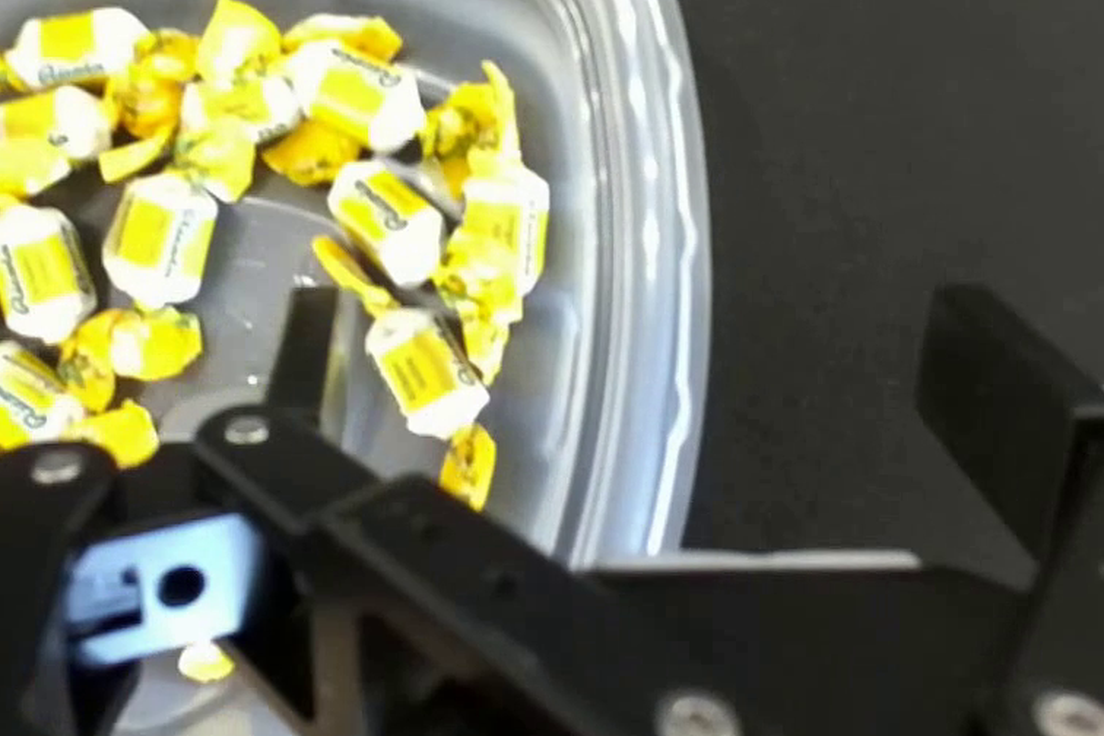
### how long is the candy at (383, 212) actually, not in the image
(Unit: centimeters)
2.5 cm

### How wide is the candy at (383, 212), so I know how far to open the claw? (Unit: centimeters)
1.4 cm

